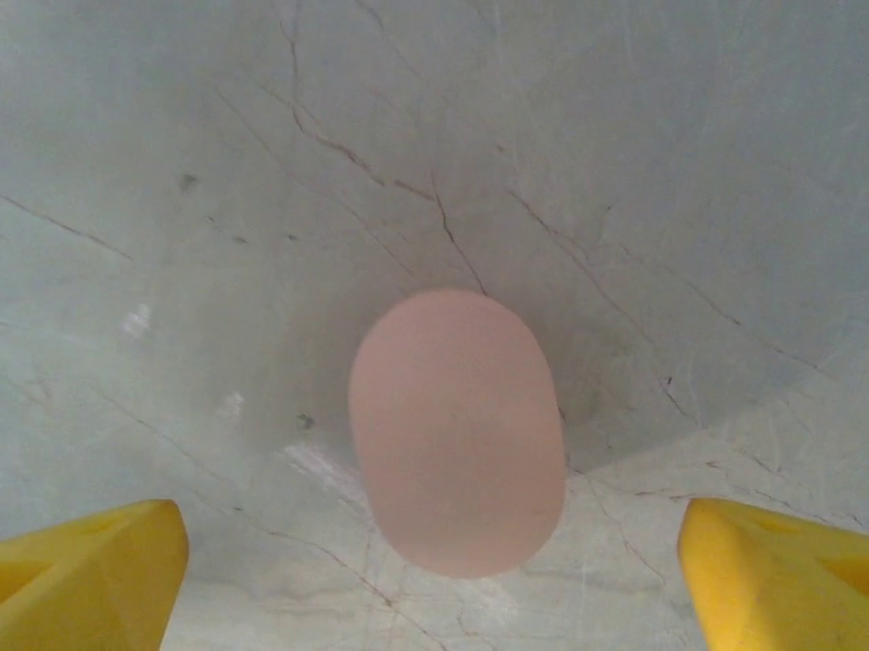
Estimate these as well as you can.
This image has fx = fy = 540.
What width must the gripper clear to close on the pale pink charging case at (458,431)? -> 0.040 m wide.
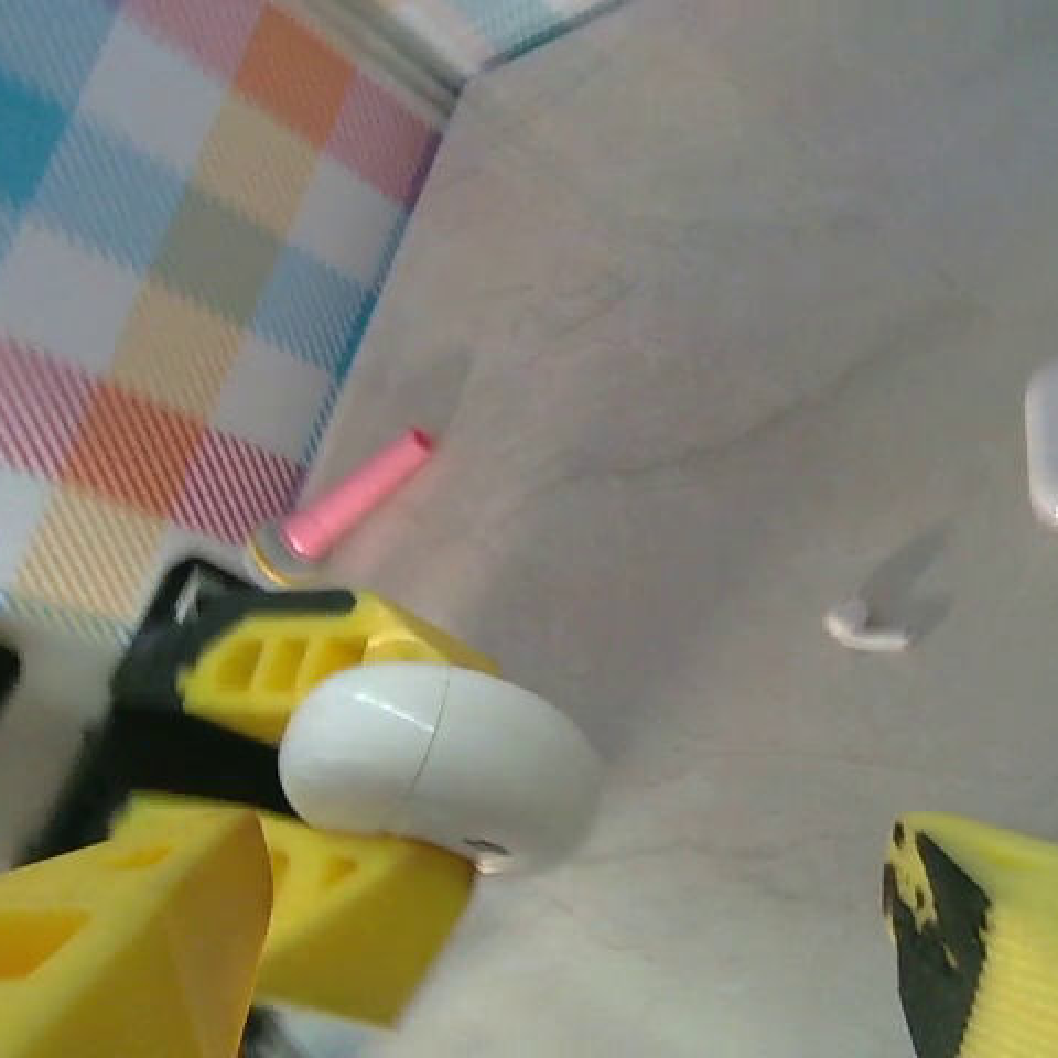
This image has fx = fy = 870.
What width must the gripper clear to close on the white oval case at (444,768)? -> 0.025 m wide.
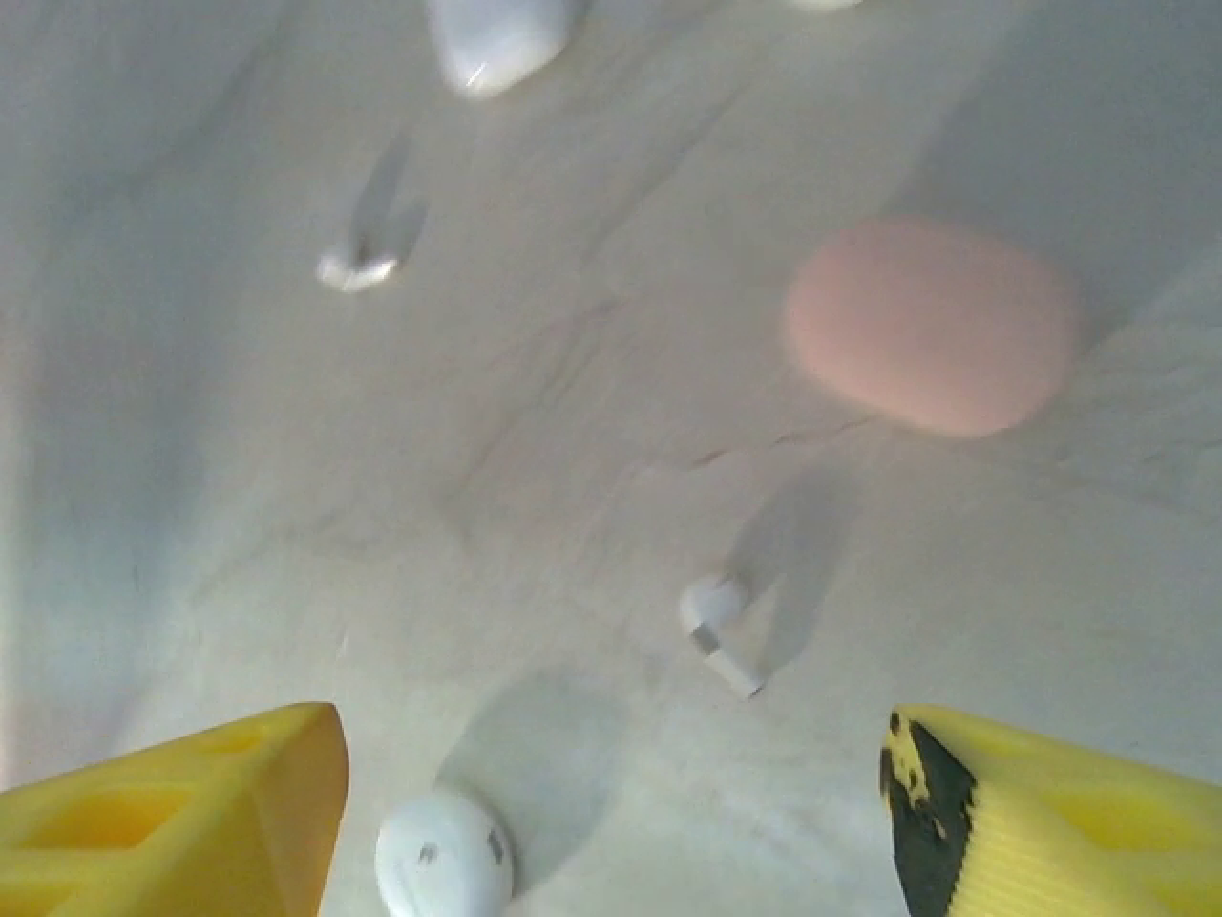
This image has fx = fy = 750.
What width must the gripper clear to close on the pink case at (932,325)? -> 0.042 m wide.
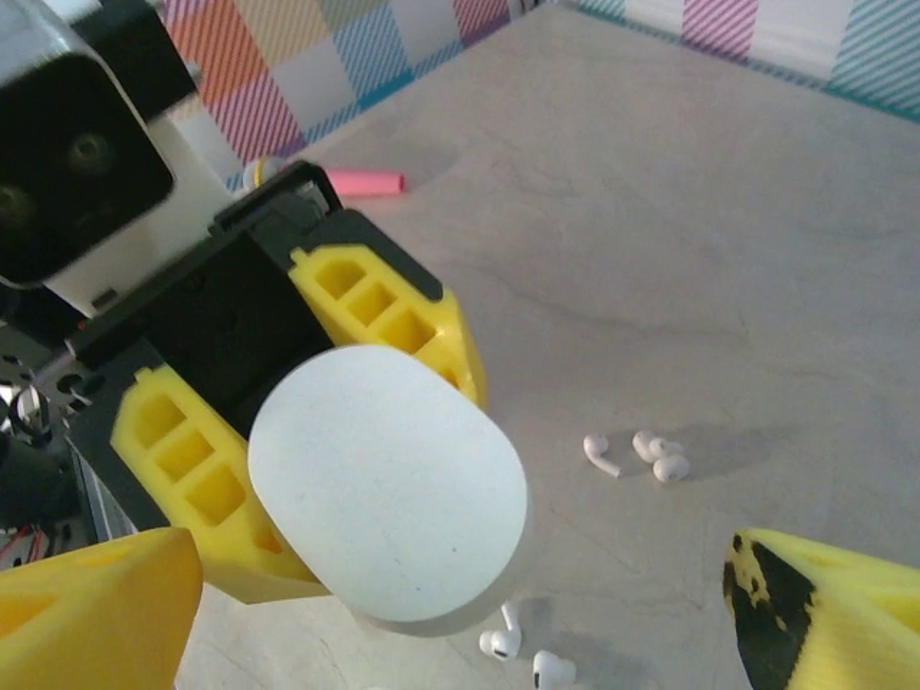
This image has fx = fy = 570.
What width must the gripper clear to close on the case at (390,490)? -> 0.038 m wide.
